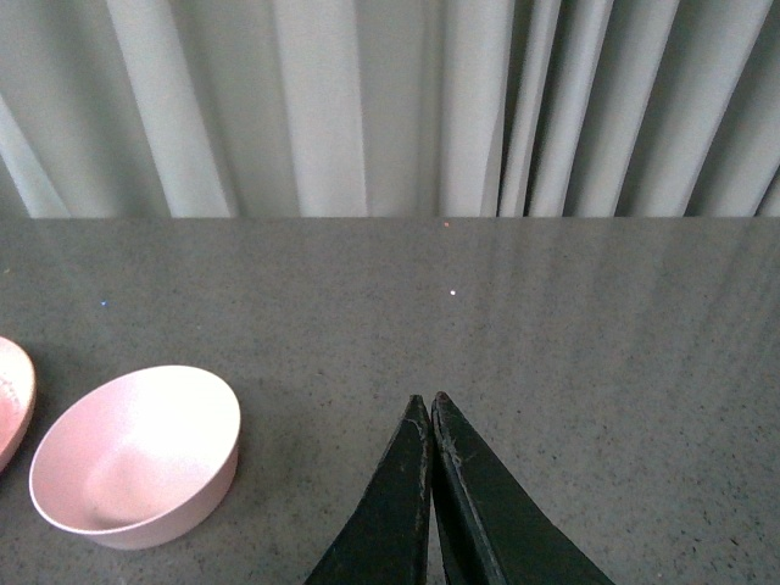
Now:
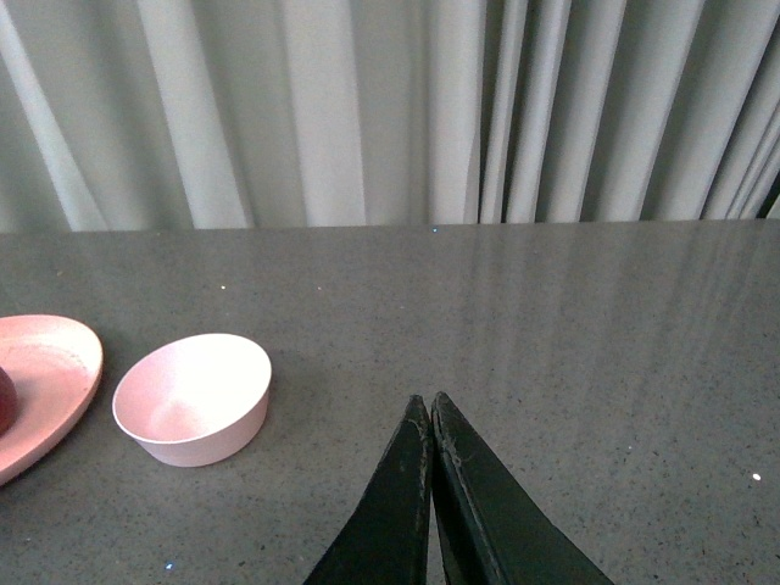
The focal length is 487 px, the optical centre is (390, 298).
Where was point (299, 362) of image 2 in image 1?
[281, 396]
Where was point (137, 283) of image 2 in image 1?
[96, 285]
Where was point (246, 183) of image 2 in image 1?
[230, 166]
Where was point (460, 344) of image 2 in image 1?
[478, 374]
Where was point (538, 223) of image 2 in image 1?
[567, 217]
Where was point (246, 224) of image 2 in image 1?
[229, 213]
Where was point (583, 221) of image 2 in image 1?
[619, 215]
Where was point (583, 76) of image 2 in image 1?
[632, 44]
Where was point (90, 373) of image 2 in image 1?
[21, 408]
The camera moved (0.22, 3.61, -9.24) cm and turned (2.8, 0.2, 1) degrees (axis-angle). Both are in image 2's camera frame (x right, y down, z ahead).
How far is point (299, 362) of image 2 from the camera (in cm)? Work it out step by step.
Same point in image 1: (281, 396)
Lens distortion: small
Without the rotation = (281, 396) rotated by (-2.8, -0.2, -1) degrees = (280, 423)
Shift in y = 423 - 362 = 61 px
Pixels from centre = 423 - 298 = 125 px
Depth = (focal length × move down - pixels from centre × move ahead) / shift = (487 × 3.61 - 125 × (-9.24)) / 61 = (1758.07 - (-1155)) / 61 = 2913.07 / 61 = 47.8 cm
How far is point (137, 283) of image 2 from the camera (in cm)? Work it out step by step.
Same point in image 1: (96, 285)
Lens distortion: small
Without the rotation = (96, 285) rotated by (-2.8, -0.2, -1) degrees = (94, 314)
Shift in x = 94 - 137 = -43 px
Pixels from centre = 94 - 390 = -296 px
Depth = (focal length × move right - pixels from centre × move ahead) / shift = (487 × 0.22 - (-296) × (-9.24)) / (-43) = (107.14 - 2735.04) / (-43) = -2627.9 / (-43) = 61.1 cm
